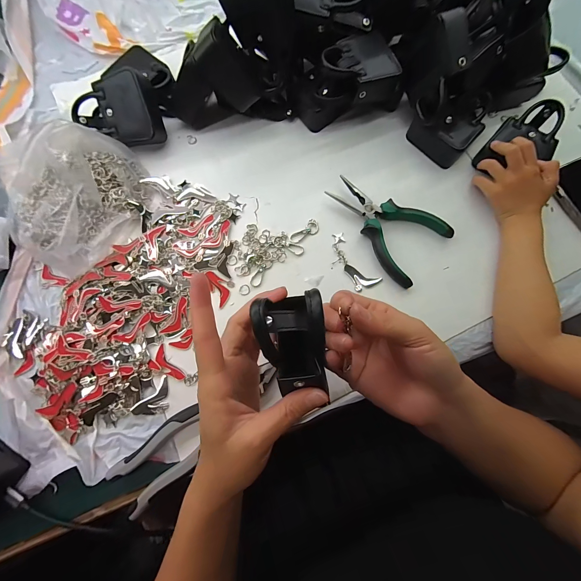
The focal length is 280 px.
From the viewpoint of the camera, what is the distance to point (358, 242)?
1.125 ft

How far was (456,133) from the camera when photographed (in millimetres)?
347

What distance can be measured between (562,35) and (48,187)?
822 millimetres

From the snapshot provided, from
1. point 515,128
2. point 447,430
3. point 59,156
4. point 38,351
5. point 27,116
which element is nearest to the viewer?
point 447,430

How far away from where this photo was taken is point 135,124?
342 millimetres

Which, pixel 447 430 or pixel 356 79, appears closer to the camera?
pixel 447 430

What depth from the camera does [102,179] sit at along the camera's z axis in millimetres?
339

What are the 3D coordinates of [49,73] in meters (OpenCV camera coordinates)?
(-0.357, -0.322, 0.409)

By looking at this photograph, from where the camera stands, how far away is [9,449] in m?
0.28

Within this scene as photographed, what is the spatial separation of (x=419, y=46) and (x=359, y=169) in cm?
14.2

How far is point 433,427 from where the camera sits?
22.1cm

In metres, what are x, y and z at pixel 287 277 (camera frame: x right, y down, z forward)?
(-0.004, -0.016, 0.337)

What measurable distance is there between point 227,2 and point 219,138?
0.449 feet

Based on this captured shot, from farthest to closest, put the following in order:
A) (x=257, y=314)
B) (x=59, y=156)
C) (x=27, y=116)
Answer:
(x=27, y=116), (x=59, y=156), (x=257, y=314)

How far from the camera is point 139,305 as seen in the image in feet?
1.05

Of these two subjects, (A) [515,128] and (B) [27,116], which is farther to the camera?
(B) [27,116]

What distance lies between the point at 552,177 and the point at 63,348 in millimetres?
590

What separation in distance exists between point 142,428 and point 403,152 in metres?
0.47

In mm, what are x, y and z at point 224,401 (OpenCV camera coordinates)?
(-44, 75, 186)

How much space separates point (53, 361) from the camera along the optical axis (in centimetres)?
30.3

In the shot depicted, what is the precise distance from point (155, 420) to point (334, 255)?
276 mm

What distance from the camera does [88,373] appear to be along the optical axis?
0.30 meters

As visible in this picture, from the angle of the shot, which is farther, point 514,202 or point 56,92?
point 56,92
